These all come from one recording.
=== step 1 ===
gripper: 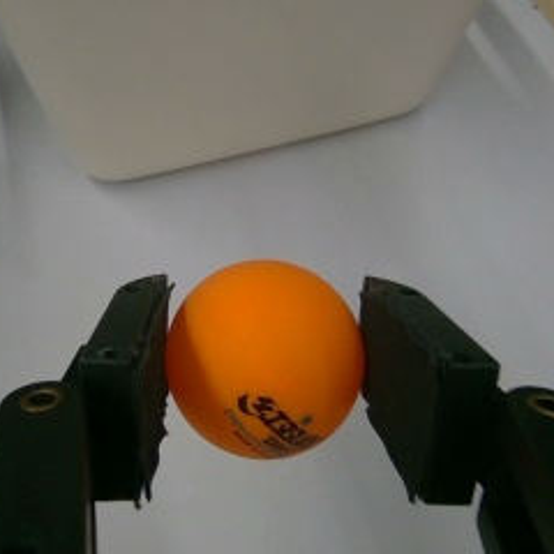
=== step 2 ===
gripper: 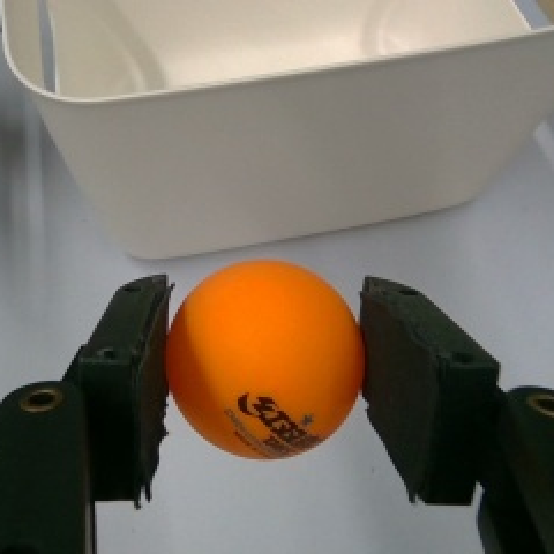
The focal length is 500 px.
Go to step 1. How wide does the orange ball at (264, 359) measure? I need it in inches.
about 1.4 inches
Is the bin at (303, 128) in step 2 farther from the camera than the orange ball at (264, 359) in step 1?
yes
